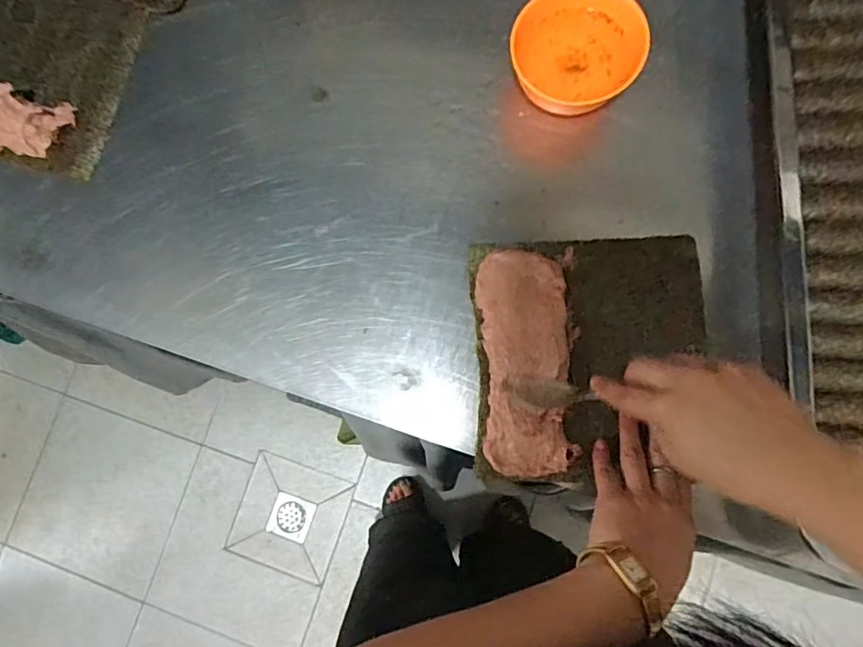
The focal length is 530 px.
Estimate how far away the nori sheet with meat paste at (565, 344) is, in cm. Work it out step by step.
Edges: (580, 242), (580, 485)
True size: about 19.7 cm
Size in the image = 485 - 242 = 243 px
Distance = focal length * true size / size in the image = 530 * 19.7 / 243 = 43.0 cm
